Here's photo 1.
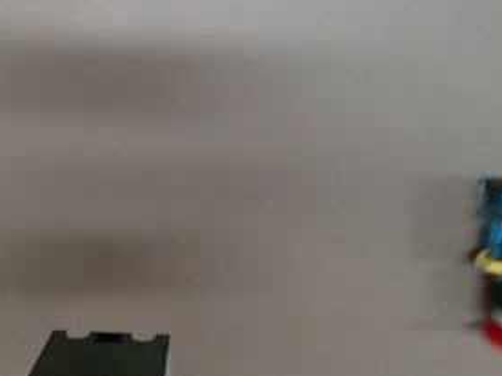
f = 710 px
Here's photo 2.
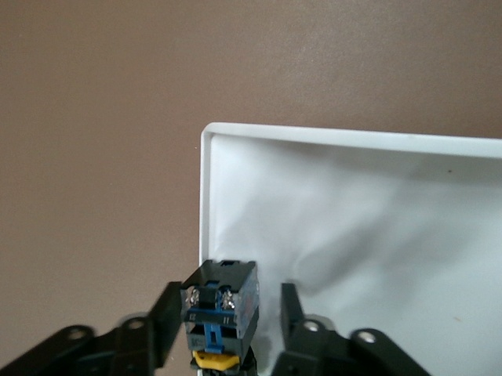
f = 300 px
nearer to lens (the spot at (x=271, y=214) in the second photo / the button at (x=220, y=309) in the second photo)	The button at (x=220, y=309) in the second photo.
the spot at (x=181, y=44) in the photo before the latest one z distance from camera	0.309 m.
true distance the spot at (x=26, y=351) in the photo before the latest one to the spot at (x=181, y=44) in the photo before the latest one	0.167 m.
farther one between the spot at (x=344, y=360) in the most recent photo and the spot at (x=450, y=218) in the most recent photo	The spot at (x=450, y=218) in the most recent photo.
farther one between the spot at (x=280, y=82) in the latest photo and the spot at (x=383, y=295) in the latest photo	The spot at (x=280, y=82) in the latest photo.
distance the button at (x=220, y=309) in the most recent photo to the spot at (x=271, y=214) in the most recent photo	0.065 m.
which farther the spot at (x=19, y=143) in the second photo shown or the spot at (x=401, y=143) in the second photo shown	The spot at (x=19, y=143) in the second photo shown.
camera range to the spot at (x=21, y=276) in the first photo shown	0.326 m.
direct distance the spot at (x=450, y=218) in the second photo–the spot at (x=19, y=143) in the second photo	0.361 m.
